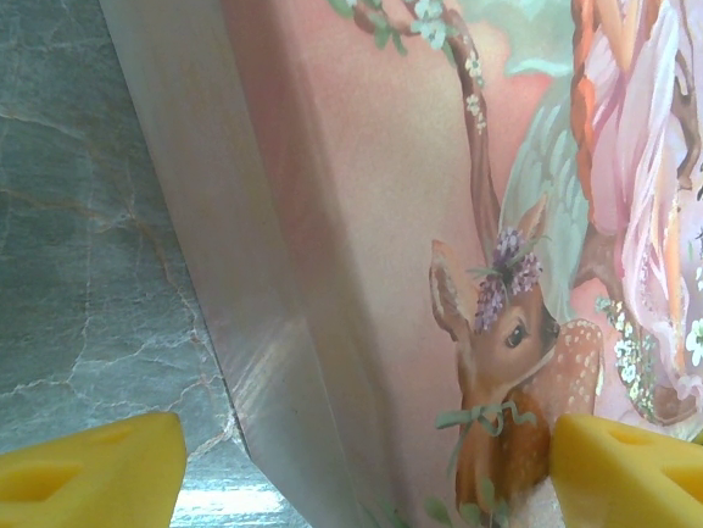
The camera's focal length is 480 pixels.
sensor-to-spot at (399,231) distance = 6.5 cm.
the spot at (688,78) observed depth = 10.7 cm.
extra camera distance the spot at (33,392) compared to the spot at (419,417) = 4.3 cm.
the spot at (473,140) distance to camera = 7.0 cm.
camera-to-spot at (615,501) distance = 7.1 cm.
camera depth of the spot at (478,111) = 7.0 cm.
